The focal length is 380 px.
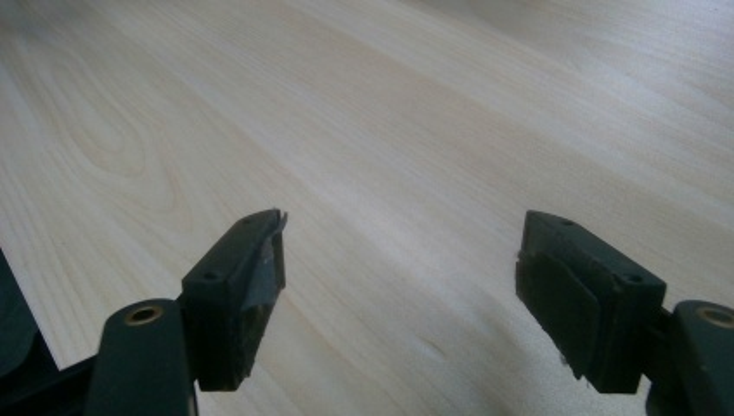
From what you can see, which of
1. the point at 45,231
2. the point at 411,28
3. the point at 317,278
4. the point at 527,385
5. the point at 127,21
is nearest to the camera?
the point at 527,385

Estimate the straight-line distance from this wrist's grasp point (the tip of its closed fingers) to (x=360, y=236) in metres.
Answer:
0.037

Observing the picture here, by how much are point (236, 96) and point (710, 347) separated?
200mm

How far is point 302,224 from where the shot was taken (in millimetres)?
153

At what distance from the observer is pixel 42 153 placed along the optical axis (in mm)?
194

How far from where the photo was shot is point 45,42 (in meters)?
0.246

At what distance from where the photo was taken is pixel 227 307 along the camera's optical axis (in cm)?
6.5

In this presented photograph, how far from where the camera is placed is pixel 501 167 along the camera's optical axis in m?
0.155

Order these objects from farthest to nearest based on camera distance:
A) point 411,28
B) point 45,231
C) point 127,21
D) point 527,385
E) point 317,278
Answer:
point 127,21
point 411,28
point 45,231
point 317,278
point 527,385

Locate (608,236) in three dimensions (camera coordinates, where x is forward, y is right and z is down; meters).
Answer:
(0.135, 0.088, 0.010)

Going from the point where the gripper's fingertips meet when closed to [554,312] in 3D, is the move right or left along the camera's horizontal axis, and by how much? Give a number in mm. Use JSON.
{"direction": "right", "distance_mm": 33}

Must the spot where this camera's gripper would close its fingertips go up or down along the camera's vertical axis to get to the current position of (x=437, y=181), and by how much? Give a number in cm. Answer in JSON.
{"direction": "up", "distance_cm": 2.0}

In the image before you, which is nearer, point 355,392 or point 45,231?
point 355,392

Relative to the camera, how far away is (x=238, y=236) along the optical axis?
83mm

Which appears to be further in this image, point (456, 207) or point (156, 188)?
point (156, 188)

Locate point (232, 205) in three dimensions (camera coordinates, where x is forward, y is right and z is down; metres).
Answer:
(0.162, -0.057, -0.002)

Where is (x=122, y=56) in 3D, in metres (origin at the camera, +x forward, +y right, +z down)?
(0.227, -0.148, -0.093)

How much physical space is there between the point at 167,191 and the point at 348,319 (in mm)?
104

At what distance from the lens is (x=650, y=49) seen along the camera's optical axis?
0.176 m

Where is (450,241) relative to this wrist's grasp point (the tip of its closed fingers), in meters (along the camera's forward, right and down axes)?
(0.029, 0.023, 0.004)

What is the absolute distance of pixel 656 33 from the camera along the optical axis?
17.9 centimetres

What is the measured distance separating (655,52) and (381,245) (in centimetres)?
15.8

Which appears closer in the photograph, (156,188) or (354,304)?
(354,304)

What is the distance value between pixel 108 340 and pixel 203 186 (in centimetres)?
11.9

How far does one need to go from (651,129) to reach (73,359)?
0.241 metres

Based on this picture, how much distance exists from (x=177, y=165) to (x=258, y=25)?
0.343 ft

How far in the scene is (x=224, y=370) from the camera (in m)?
0.068
